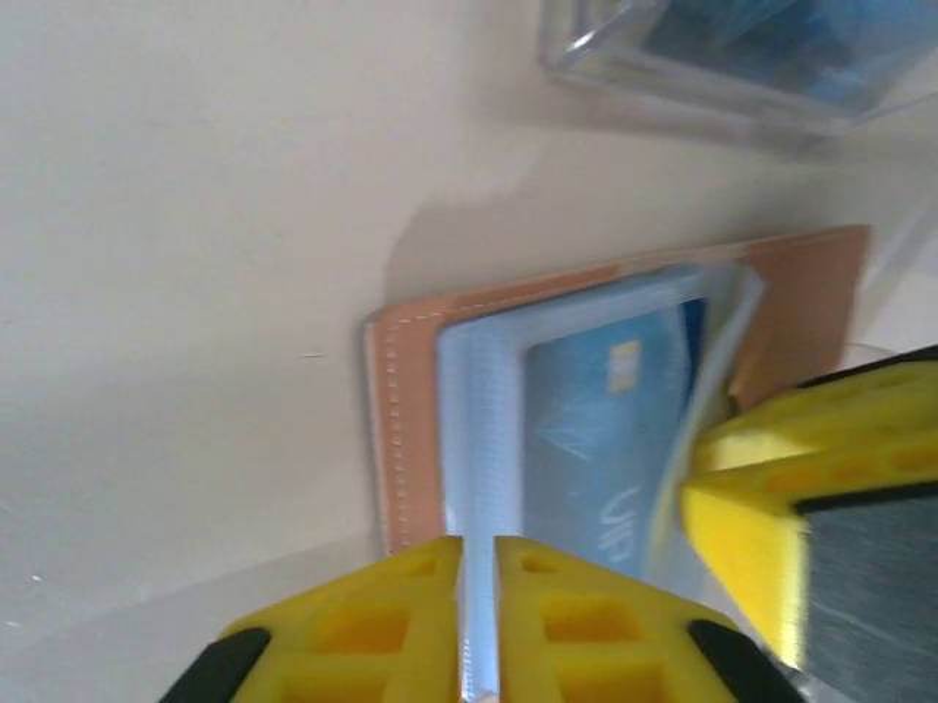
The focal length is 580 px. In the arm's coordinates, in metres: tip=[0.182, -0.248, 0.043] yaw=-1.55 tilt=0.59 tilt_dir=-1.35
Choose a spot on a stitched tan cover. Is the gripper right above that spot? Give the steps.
Stitched tan cover: at (403, 425)
Going straight down, the gripper lands at: (402, 487)
Offset right in the picture ~ 0.001 m
Offset up in the picture ~ 0.014 m
Picture right, in the arm's axes = (cos(yaw), sin(yaw)) = (cos(-1.55), sin(-1.55)) = (0.021, -1.000)
Picture up, in the arm's axes = (-sin(yaw), cos(yaw)) = (1.000, 0.021)
Move = offset right * picture right + offset up * picture up = 0.001 * (0.021, -1.000) + 0.014 * (1.000, 0.021) = (0.014, -0.001) m
Goal = tip + move = (0.182, -0.248) + (0.014, -0.001) = (0.196, -0.249) m
Length of the move = sqrt(0.014**2 + (-0.001)**2) = 0.014 m
Lined up (within 0.02 m)? 0.014 < 0.02, so yes
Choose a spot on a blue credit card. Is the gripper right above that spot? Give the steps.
Blue credit card: at (603, 440)
Going straight down, the gripper lands at: (402, 487)
Offset right in the picture ~ 0.042 m
Offset up in the picture ~ 0.004 m
Picture right, in the arm's axes = (cos(yaw), sin(yaw)) = (cos(-1.55), sin(-1.55)) = (0.021, -1.000)
Picture up, in the arm's axes = (-sin(yaw), cos(yaw)) = (1.000, 0.021)
Move = offset right * picture right + offset up * picture up = 0.042 * (0.021, -1.000) + 0.004 * (1.000, 0.021) = (0.005, -0.042) m
Goal = tip + move = (0.182, -0.248) + (0.005, -0.042) = (0.187, -0.290) m
Length of the move = sqrt(0.005**2 + (-0.042)**2) = 0.042 m
Lined up (within 0.02 m)? 0.042 >= 0.02, so no
